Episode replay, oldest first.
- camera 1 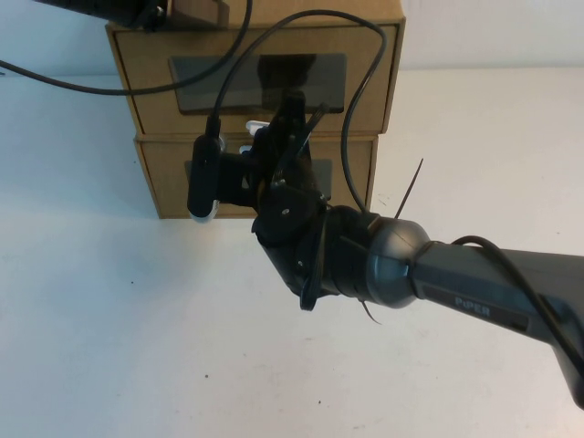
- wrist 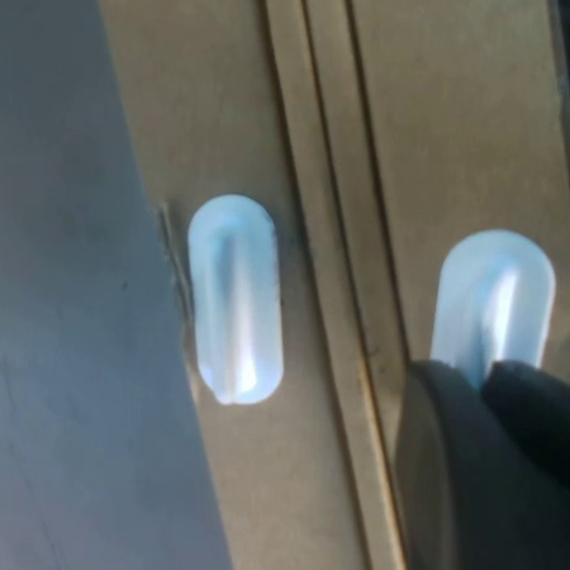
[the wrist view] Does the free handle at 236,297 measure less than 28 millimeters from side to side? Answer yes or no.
Yes.
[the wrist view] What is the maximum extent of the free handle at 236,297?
41 millimeters.
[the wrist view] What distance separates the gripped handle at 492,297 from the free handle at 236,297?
43 millimeters.
